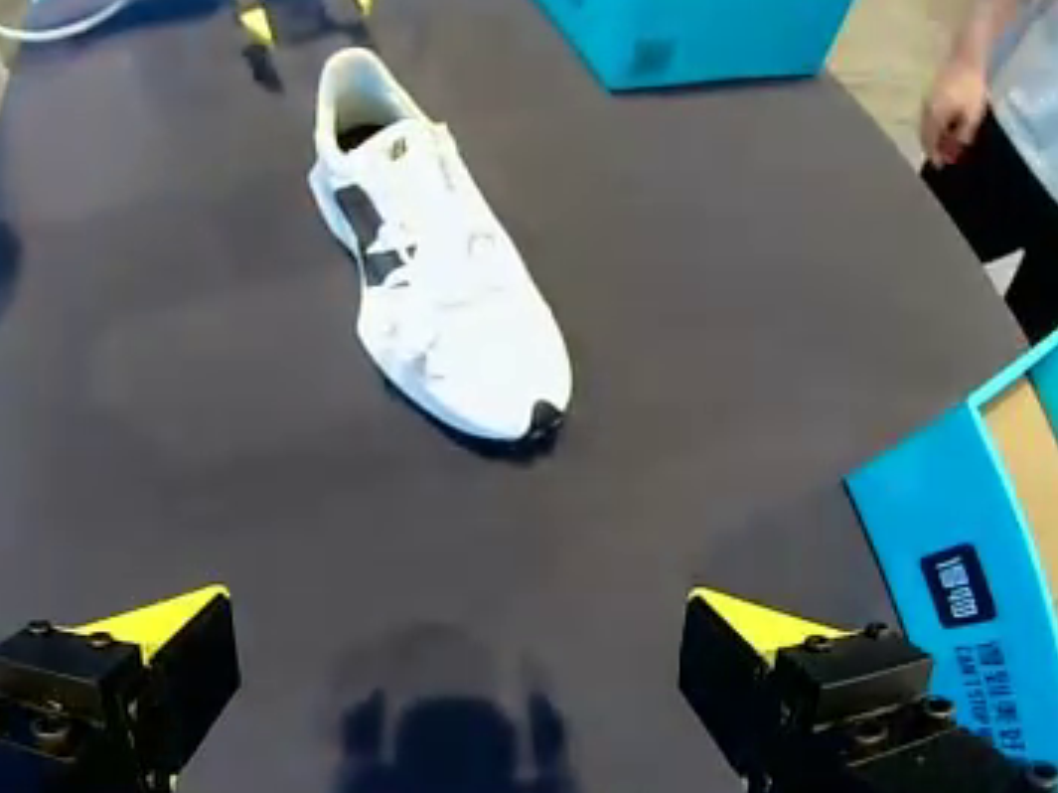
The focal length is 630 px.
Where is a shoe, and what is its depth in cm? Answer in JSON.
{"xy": [457, 323], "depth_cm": 35.9}
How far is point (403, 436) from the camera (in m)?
0.401
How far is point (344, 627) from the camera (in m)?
0.347
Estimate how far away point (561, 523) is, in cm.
37.9
